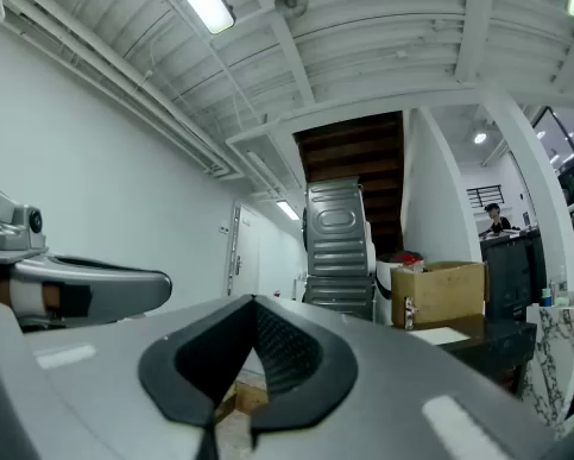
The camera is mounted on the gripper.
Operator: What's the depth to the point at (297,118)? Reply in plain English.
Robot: It's 1.35 m away.
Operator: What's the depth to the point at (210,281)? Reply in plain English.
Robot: It's 1.92 m away.
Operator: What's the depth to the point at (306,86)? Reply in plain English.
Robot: It's 1.14 m away.
